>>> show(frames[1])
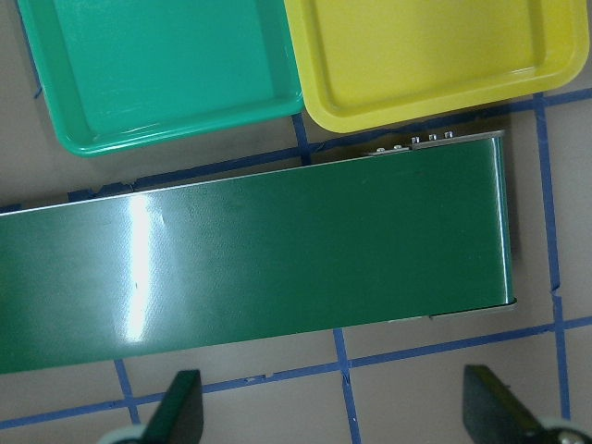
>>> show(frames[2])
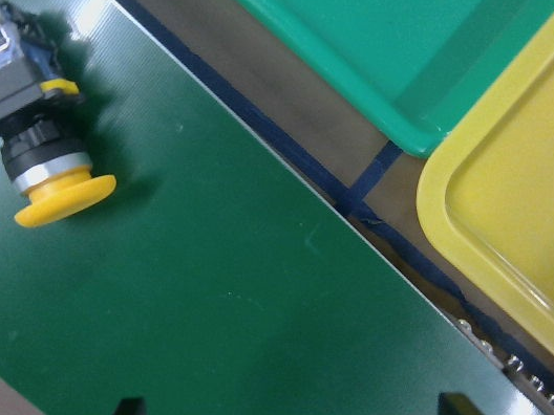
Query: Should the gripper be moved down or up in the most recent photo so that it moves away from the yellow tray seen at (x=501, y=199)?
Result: Down.
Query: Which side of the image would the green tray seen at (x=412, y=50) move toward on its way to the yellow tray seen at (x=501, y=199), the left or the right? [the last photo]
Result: Right.
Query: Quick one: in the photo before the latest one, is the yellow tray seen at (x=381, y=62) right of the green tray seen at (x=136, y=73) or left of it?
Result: Right.
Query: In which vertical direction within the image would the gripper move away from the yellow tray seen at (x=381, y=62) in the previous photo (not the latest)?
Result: Down.
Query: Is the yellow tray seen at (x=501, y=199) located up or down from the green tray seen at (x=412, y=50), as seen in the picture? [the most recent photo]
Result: Down.
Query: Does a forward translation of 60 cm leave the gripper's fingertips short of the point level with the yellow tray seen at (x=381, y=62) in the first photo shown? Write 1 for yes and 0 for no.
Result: 0
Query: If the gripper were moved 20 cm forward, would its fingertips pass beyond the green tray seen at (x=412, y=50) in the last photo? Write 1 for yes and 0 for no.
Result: 1
